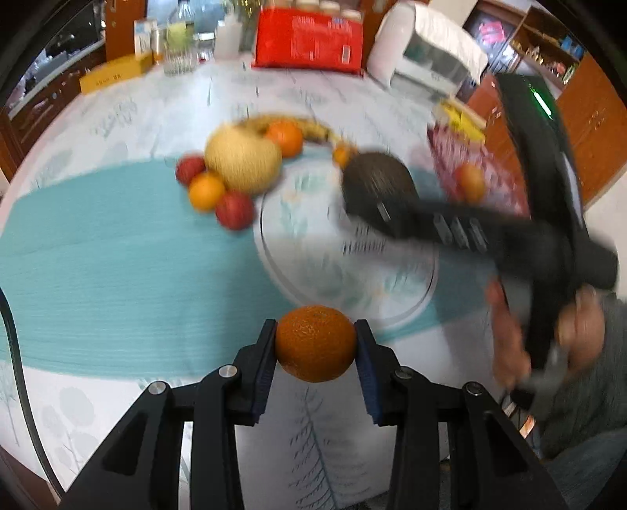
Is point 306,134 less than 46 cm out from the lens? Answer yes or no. yes
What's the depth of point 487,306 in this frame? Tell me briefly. About 24.5 cm from the camera.
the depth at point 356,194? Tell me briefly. Roughly 16.5 cm from the viewpoint.
